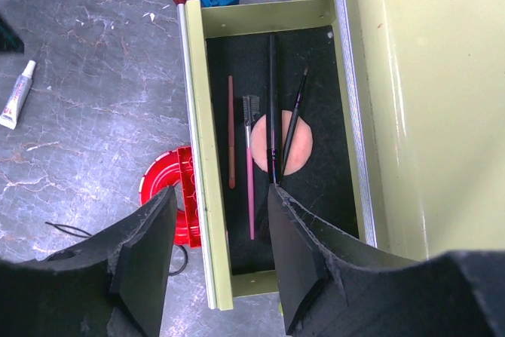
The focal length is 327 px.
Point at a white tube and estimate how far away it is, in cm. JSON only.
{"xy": [16, 95], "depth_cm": 32.2}
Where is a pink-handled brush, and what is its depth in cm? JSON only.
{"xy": [250, 193], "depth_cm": 30.2}
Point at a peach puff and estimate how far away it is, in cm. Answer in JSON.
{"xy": [301, 147], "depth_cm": 29.7}
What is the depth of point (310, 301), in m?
0.077
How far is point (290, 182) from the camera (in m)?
0.308
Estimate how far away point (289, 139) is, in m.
0.291
